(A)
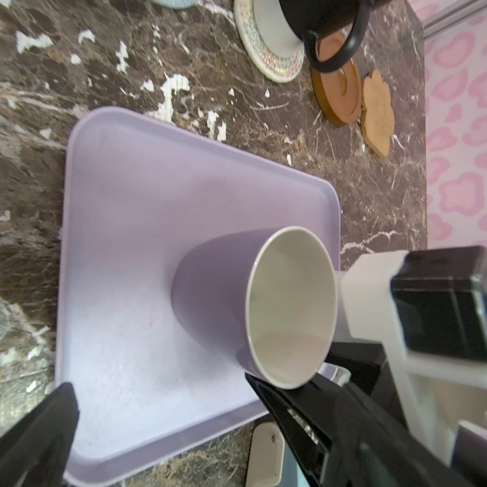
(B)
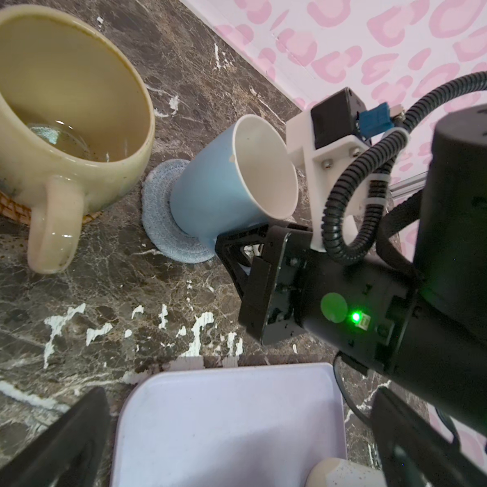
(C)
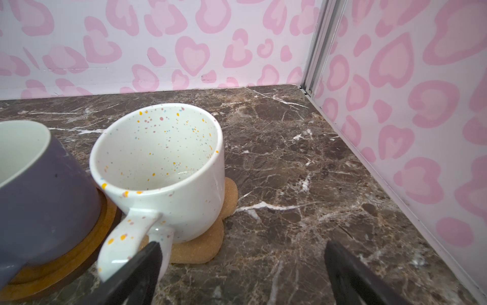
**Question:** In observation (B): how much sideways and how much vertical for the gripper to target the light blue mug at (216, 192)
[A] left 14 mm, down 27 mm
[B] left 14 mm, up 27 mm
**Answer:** [B] left 14 mm, up 27 mm

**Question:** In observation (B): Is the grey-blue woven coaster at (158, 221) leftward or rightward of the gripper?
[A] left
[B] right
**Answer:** [A] left

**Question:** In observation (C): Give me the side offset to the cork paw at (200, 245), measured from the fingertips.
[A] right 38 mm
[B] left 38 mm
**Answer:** [B] left 38 mm

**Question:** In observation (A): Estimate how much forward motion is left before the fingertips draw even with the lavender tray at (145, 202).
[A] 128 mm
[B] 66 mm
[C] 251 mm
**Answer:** [A] 128 mm

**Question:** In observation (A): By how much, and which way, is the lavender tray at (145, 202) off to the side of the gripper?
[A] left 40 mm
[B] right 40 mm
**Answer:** [A] left 40 mm

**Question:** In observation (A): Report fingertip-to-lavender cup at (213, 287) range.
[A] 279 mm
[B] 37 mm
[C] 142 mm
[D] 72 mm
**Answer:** [D] 72 mm

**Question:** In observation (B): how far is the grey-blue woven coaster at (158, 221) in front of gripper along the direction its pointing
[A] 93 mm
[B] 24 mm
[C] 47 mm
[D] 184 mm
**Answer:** [D] 184 mm

